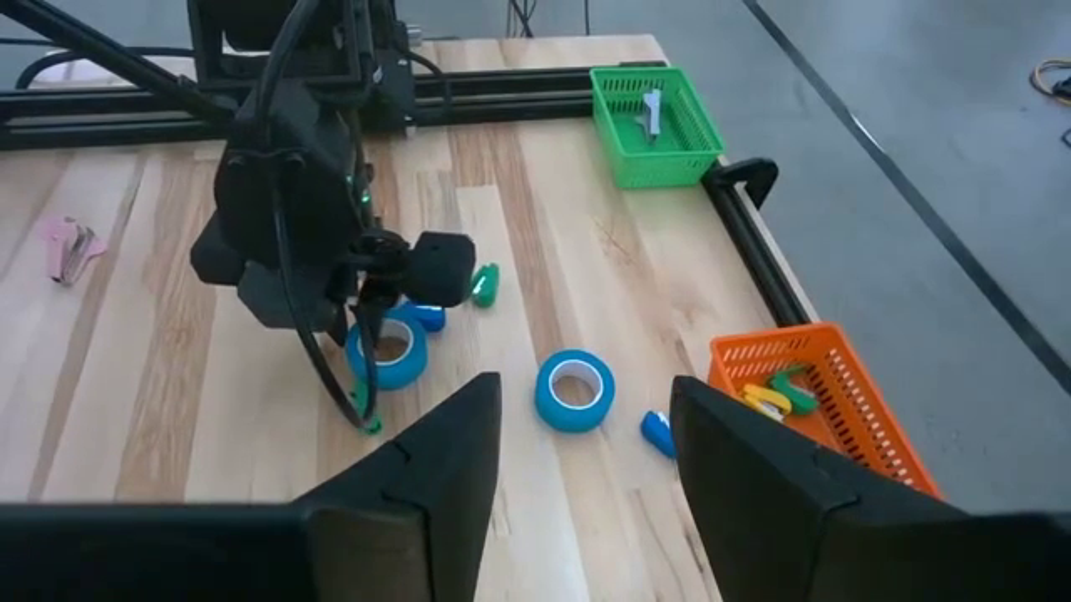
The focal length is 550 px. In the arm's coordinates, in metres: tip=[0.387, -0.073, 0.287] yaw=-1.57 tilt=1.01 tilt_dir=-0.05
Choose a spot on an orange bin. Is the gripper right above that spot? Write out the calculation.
Orange bin: pixel (849, 425)
Going straight down, the gripper lands: below the image
Gap right in the image ≈ 0.256 m
Gap up in the image ≈ 0.128 m
Image right, in the arm's axes = (cos(yaw), sin(yaw)) = (cos(-1.57), sin(-1.57)) = (0.001, -1.000)
Image up, in the arm's axes = (-sin(yaw), cos(yaw)) = (1.000, 0.001)
Move = gap right × image right + gap up × image up = 0.256 × (0.001, -1.000) + 0.128 × (1.000, 0.001) = (0.128, -0.256) m
Goal = tip + move = (0.387, -0.073) + (0.128, -0.256) = (0.515, -0.329) m
Distance to move = √(0.128² + (-0.256)²) = 0.286 m
Lined up (within 0.02 m)? 0.286 ≥ 0.02, so no
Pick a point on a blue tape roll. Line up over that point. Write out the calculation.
Blue tape roll: pixel (574, 418)
Going straight down, the gripper lands: below the image
Gap right in the image ≈ 0.041 m
Gap up in the image ≈ 0.127 m
Image right, in the arm's axes = (cos(yaw), sin(yaw)) = (cos(-1.57), sin(-1.57)) = (0.001, -1.000)
Image up, in the arm's axes = (-sin(yaw), cos(yaw)) = (1.000, 0.001)
Move = gap right × image right + gap up × image up = 0.041 × (0.001, -1.000) + 0.127 × (1.000, 0.001) = (0.127, -0.041) m
Goal = tip + move = (0.387, -0.073) + (0.127, -0.041) = (0.514, -0.114) m
Distance to move = √(0.127² + (-0.041)²) = 0.133 m
Already lined up (within 0.02 m)? 0.133 ≥ 0.02, so no
